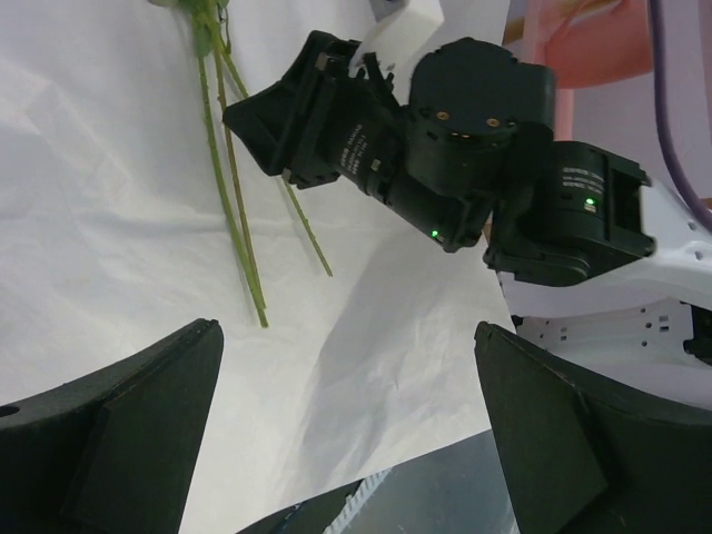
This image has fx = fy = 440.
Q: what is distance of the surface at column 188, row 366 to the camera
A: 118 millimeters.
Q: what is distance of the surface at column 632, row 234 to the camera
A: 240 millimeters.
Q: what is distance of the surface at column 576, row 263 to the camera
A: 241 millimeters.
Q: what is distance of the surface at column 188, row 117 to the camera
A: 348 millimeters.
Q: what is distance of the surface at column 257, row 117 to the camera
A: 323 millimeters.
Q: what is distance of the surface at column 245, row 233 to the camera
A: 383 millimeters.
